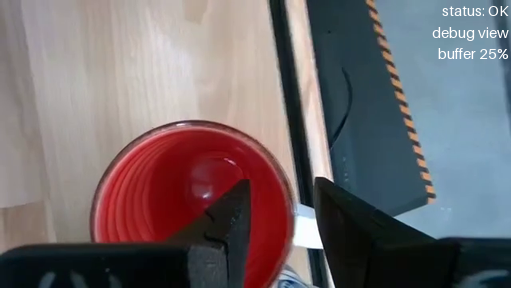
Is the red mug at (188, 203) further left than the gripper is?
Yes.
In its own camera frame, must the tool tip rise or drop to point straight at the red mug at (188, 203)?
Down.
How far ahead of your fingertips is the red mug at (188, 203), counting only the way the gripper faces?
~6 cm.
